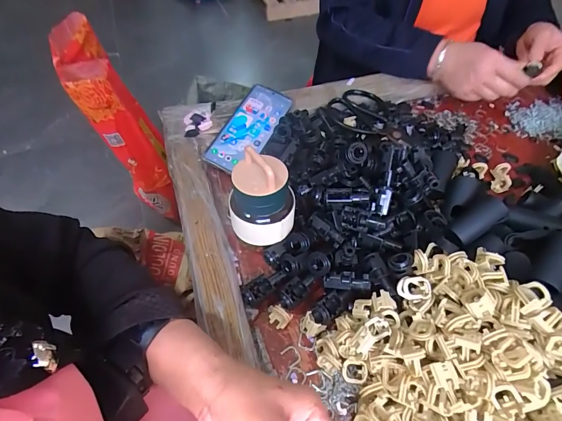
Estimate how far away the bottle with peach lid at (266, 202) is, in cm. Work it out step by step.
Opposite edges: (251, 146), (251, 245)
Actual span across the view ≈ 11.3 cm
Apparent span = 245 - 146 = 99 px
Focal length ≈ 330 px
Depth = focal length · actual span / apparent span = 330 · 11.3 / 99 = 37.7 cm
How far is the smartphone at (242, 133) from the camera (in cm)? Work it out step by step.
Opposite edges: (276, 91), (220, 169)
Actual span across the view ≈ 15.2 cm
Apparent span = √((276 - 220)² + (169 - 91)²) = 96 px
Depth = focal length · actual span / apparent span = 330 · 15.2 / 96 = 52.2 cm
